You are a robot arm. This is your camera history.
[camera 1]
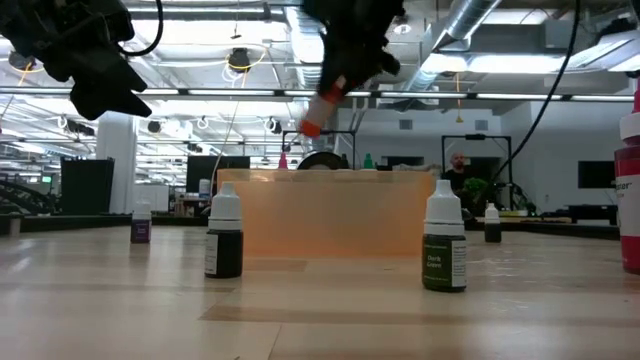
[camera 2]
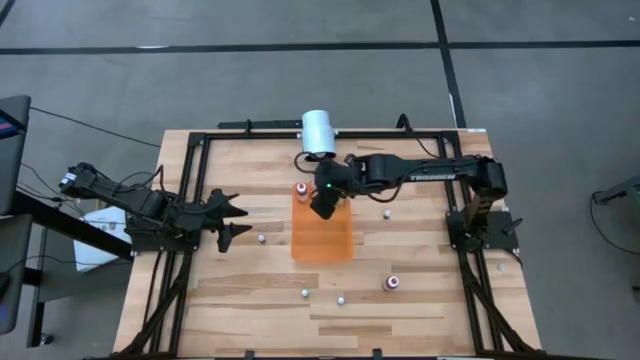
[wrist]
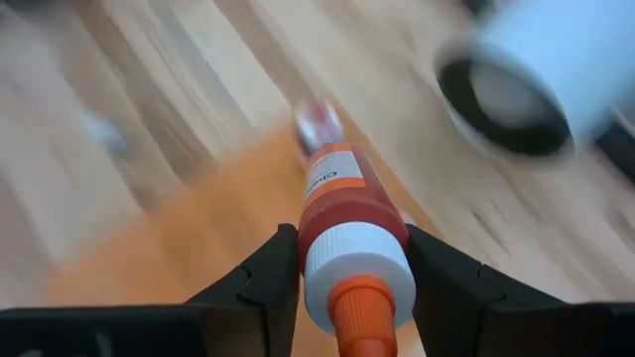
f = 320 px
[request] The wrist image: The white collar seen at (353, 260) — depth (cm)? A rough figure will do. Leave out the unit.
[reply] 8
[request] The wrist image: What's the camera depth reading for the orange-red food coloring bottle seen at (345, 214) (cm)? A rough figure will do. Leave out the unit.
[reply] 9
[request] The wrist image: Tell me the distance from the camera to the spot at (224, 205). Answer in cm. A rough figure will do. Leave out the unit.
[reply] 30
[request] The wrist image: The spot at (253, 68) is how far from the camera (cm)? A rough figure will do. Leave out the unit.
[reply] 34
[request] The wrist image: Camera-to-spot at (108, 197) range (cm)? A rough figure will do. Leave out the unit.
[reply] 30
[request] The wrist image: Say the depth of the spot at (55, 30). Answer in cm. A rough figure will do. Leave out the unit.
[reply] 35
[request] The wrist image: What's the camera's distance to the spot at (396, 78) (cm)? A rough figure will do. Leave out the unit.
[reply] 34
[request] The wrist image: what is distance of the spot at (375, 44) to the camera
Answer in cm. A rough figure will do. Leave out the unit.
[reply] 35
